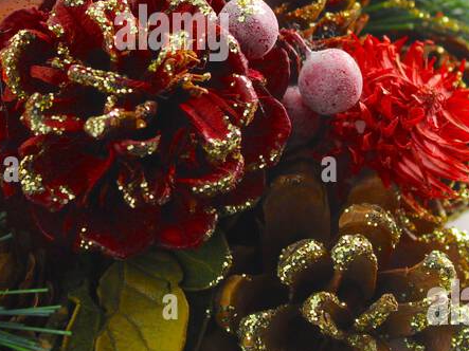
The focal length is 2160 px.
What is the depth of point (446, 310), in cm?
36.7
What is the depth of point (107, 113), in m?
0.345
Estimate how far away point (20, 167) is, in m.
0.352
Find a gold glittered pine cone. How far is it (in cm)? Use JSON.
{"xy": [336, 333], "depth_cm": 36.3}
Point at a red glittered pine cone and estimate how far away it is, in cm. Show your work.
Position in the image: (128, 113)
Edges: (6, 17), (246, 206)
Span in the image = √((246 - 6)² + (206 - 17)²) = 305 px
True span ≈ 5.0 cm
Depth = focal length · true span / span in the image = 2160 · 5.0 / 305 = 35.4 cm
